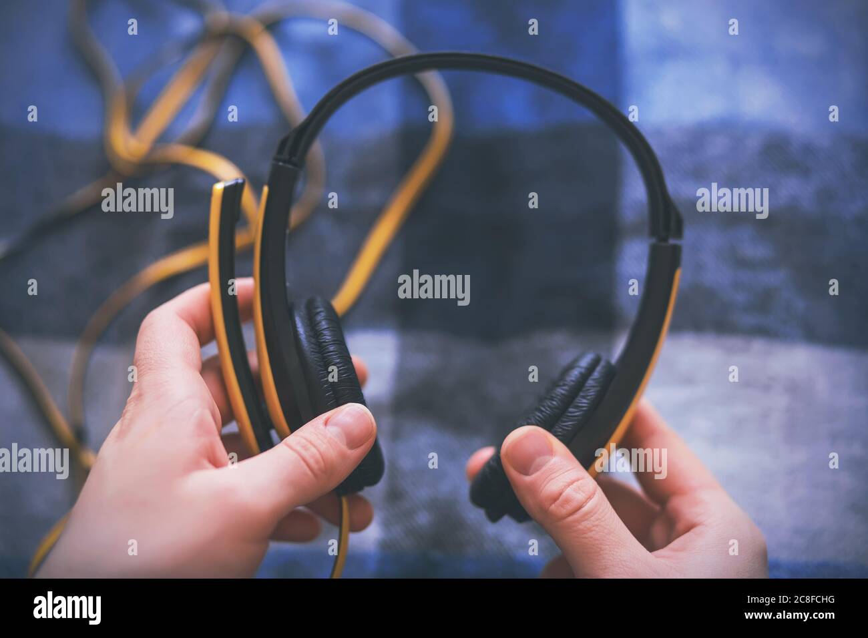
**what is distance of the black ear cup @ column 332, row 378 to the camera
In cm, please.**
25.1 cm

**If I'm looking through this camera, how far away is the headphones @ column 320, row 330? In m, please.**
0.259 m

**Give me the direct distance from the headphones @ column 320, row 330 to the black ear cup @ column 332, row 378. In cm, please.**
1.9 cm

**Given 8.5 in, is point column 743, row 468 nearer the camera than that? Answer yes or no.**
No

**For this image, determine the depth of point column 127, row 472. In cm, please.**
23.4 cm

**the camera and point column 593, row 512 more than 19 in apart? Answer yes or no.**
No

